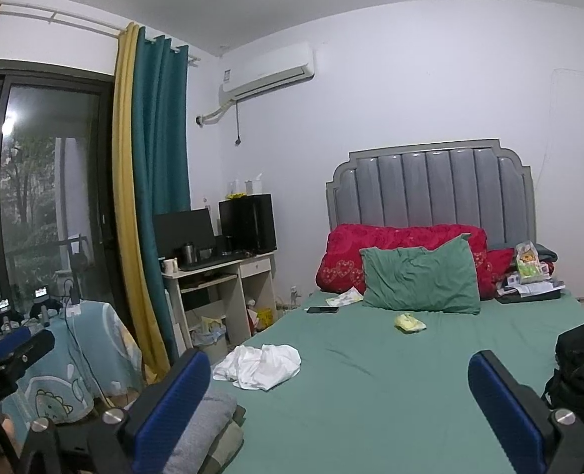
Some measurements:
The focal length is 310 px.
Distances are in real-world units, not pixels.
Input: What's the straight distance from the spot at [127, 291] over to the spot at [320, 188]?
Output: about 160 centimeters
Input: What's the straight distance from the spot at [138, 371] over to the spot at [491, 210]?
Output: about 229 centimeters
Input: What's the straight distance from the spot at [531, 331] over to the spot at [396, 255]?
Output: about 85 centimeters
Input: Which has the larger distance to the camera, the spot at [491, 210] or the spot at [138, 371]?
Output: the spot at [491, 210]
